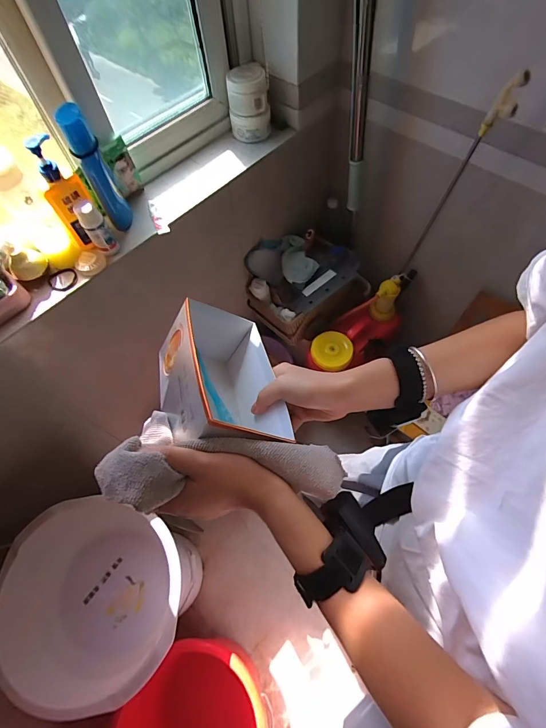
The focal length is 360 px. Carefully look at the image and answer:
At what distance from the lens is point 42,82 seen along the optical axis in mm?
582

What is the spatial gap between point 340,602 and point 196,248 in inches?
33.12

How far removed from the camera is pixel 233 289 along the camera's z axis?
1.089 meters

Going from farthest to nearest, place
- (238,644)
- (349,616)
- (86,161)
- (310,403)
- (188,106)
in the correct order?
(238,644) > (188,106) > (86,161) > (310,403) > (349,616)

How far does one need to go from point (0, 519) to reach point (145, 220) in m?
0.797

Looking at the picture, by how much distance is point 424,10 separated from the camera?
3.284ft

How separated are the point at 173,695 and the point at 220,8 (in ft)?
6.118

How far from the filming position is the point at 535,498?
0.235 meters

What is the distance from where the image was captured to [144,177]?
78.6 centimetres

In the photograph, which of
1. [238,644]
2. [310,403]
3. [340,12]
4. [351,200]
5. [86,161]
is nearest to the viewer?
[310,403]

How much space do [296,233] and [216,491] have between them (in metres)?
0.951

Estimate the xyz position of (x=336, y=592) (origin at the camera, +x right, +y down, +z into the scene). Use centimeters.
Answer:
(4.9, 17.6, 27.4)

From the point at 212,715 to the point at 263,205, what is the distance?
62.19 inches

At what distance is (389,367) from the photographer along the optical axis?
0.353 metres

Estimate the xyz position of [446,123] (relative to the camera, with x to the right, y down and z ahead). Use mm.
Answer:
(370, -513, 762)

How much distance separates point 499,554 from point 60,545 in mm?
948

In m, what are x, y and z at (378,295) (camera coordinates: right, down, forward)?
(0.308, -0.199, 1.039)

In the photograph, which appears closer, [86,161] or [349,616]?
[349,616]

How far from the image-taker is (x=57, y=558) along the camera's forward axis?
33.14 inches

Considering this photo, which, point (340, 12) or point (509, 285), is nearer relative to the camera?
point (340, 12)

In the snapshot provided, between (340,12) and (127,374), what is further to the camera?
(127,374)

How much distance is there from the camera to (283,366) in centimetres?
39.7

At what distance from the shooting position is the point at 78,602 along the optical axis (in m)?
0.851
